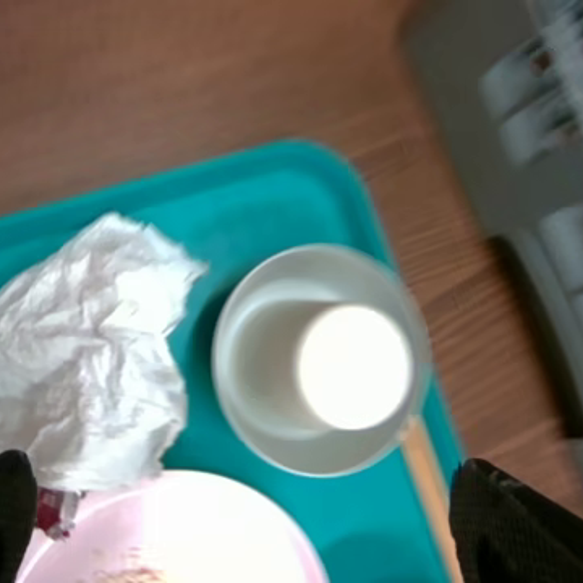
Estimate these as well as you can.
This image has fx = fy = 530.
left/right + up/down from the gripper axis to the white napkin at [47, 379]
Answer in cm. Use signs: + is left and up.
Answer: (9.4, -7.5)
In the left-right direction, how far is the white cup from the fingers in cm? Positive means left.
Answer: -3.6
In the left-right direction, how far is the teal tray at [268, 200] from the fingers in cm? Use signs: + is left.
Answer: -1.4
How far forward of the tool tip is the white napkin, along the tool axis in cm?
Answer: 13.6
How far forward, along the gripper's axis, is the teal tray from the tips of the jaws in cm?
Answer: 25.1
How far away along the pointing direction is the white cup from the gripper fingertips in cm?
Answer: 12.6
